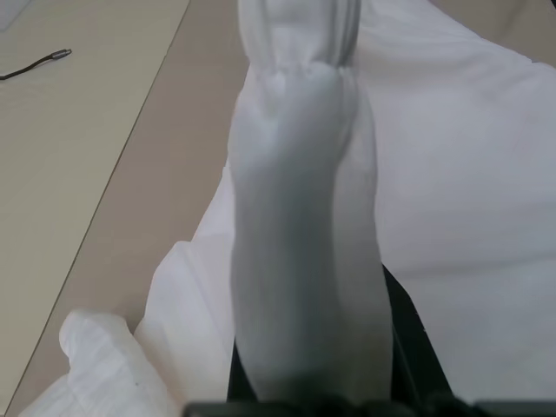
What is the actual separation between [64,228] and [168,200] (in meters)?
0.110

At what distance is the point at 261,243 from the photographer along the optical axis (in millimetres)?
62

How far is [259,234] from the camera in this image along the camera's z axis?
0.203 feet

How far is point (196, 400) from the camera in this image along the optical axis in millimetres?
179

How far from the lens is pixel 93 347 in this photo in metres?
0.189

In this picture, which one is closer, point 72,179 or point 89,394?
point 89,394

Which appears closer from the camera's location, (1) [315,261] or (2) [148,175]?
(1) [315,261]

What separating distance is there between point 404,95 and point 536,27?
12.8cm

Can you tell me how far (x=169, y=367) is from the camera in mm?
195

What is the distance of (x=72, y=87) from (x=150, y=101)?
14.9 cm

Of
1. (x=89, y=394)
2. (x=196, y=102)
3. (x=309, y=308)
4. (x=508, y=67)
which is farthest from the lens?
(x=196, y=102)

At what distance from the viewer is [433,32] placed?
28.3 cm

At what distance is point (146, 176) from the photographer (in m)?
0.302

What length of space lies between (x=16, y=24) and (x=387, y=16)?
2.106 feet

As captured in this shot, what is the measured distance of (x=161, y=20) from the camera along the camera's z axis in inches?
18.28

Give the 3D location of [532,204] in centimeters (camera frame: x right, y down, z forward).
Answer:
(14.6, -0.3, 19.3)

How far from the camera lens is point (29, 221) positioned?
0.325 metres

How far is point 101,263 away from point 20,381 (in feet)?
0.311

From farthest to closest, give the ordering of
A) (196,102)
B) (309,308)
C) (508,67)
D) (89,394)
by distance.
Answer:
(196,102), (508,67), (89,394), (309,308)

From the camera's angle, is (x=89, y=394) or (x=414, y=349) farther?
(x=89, y=394)

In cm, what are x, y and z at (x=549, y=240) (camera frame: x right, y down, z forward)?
(14.6, 1.6, 18.2)

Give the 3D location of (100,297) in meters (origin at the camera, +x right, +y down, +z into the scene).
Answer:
(-0.131, 0.065, 0.252)

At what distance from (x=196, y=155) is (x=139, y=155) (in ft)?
0.218
